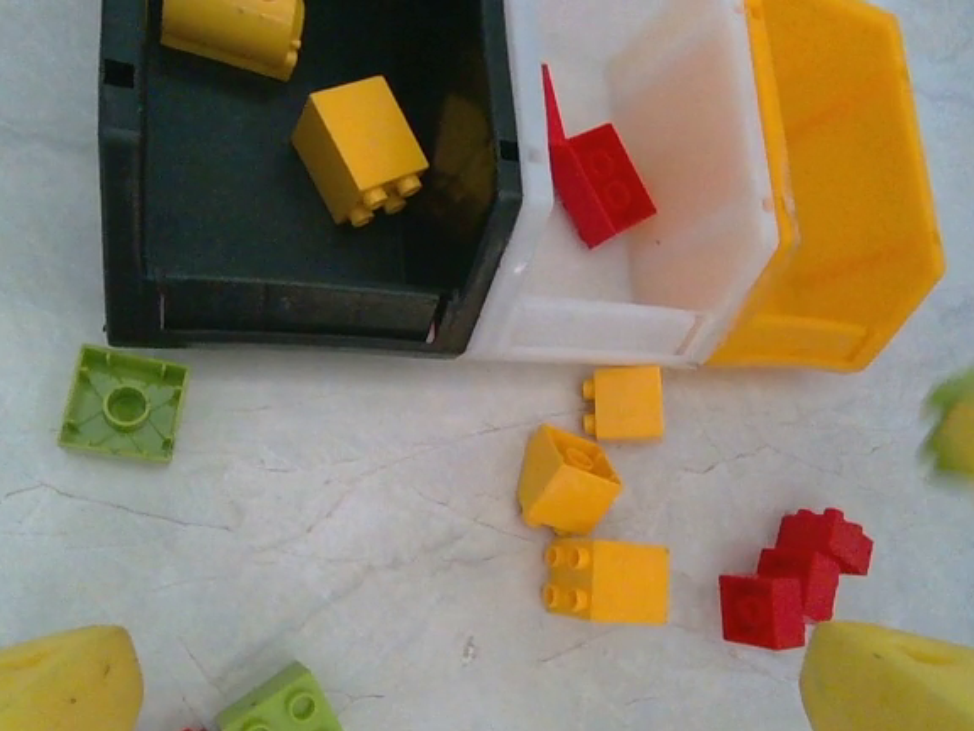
Q: which way to slide the black container seen at 227,249 so it lines up with the gripper, left or right in the photo?
[a] left [b] right
A: b
Q: Does steering the gripper right carry it toward the yellow-orange lego seen at 355,142?
[a] No [b] Yes
A: a
Q: Would the fingertips stop short of the black container seen at 227,249 with the gripper advancing 20 in?
[a] No [b] Yes
A: a
